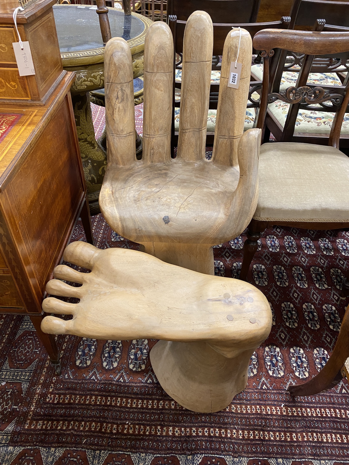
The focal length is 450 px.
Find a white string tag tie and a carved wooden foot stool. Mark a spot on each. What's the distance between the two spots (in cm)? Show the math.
White string tag tie: at (22, 51), depth ≈ 98.2 cm
Carved wooden foot stool: at (168, 316), depth ≈ 98.6 cm
Gap in the image plane ≈ 66.3 cm
Depth gap = 98.6 - 98.2 = 0.4 cm
Distance = √(gap in the image plane² + depth gap²) = √(66.3² + 0.4²) = 66.3 cm
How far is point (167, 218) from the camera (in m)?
1.149
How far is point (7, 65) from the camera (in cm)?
100.3
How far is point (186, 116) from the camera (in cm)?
129.0
